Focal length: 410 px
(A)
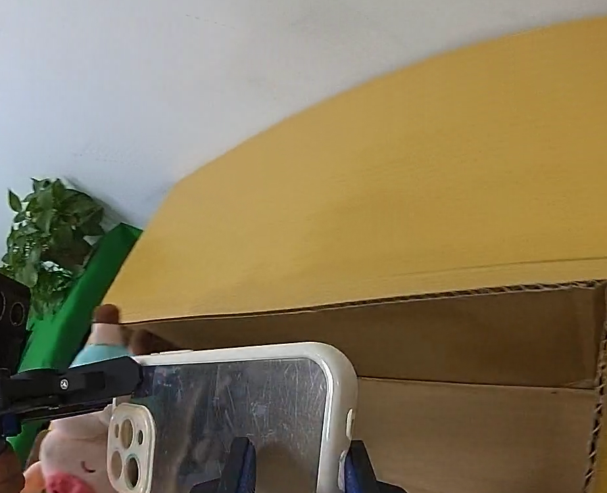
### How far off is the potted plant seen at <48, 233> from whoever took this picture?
101.2cm.

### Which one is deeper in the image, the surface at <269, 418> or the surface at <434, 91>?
The surface at <434, 91>.

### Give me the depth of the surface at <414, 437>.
19.1cm.

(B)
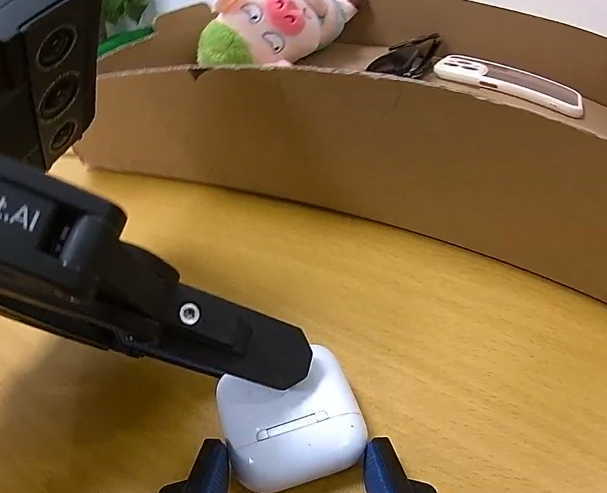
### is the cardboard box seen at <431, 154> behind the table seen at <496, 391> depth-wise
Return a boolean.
True

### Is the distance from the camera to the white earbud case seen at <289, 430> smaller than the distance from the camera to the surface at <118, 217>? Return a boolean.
False

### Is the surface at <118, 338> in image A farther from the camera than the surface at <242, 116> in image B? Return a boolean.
True

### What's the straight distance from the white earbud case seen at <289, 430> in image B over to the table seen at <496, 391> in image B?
7.9cm.

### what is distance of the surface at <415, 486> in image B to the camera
8.2cm.

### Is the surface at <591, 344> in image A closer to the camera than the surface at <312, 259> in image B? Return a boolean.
True

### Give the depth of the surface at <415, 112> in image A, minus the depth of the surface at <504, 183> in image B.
29.6cm.

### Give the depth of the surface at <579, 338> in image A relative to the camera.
12.9cm.

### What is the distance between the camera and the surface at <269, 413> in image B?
11.0cm.

